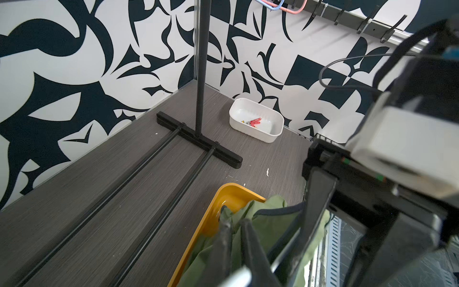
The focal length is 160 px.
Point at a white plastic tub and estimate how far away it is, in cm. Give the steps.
Location: (246, 110)
Edges: (230, 109), (282, 131)
Span in pixels = √((282 - 230)² + (131 - 109)²) = 56 px
Actual span ≈ 25.5 cm
Depth = focal length × actual span / span in pixels = 160 × 25.5 / 56 = 72.9 cm
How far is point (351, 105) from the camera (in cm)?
68.6
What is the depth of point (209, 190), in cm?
53.6
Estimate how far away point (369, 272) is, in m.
0.099
